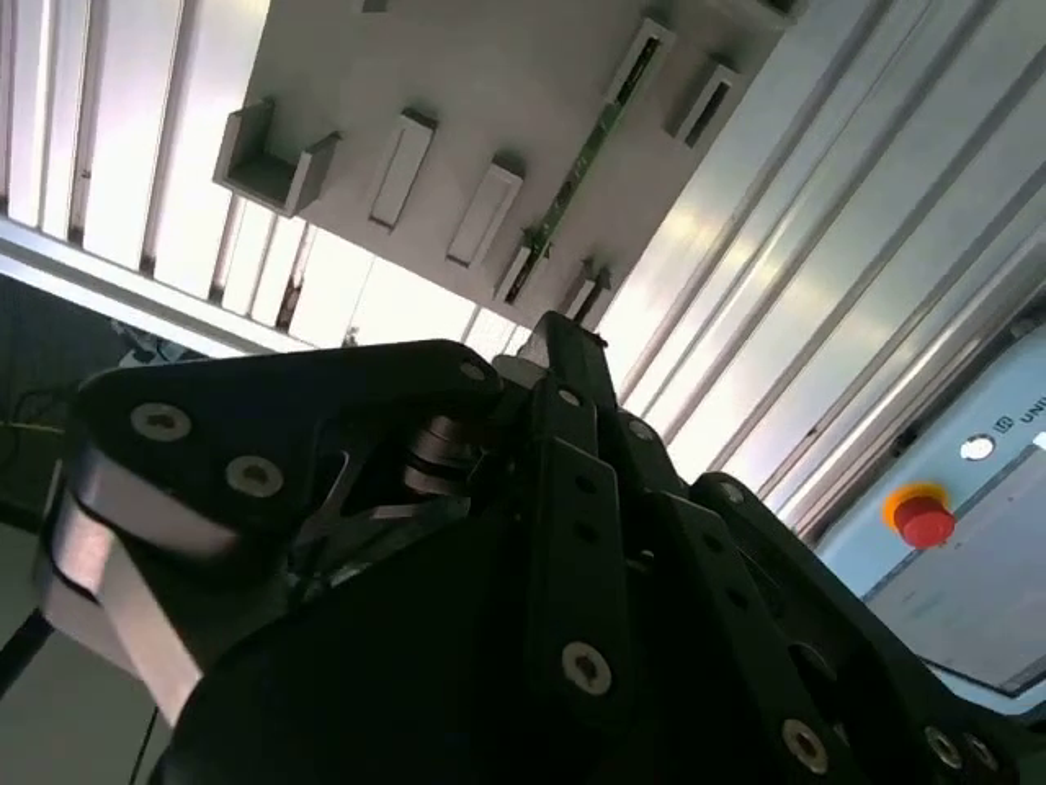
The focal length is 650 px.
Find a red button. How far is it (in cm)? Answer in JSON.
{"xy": [924, 522], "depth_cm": 36.1}
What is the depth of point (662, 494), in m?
0.107
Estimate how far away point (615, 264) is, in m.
0.341
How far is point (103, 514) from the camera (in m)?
0.071
